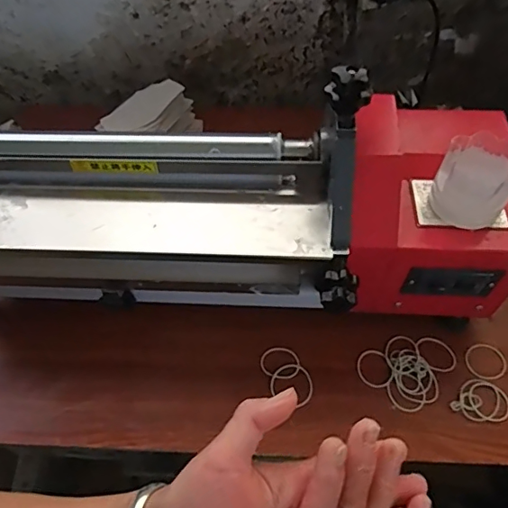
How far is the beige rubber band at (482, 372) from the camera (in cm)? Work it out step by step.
Edge pixels: (464, 362), (507, 362)
True span: about 5.4 cm
Span in the image = 507 - 464 = 43 px
Focal length: about 510 px
Distance from the camera = focal length * true span / span in the image = 510 * 5.4 / 43 = 64.0 cm
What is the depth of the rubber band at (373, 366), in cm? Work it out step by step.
Edge pixels: (374, 349), (374, 388)
True span: about 5.1 cm
Span in the image = 388 - 349 = 39 px
Distance from the camera = focal length * true span / span in the image = 510 * 5.1 / 39 = 66.7 cm
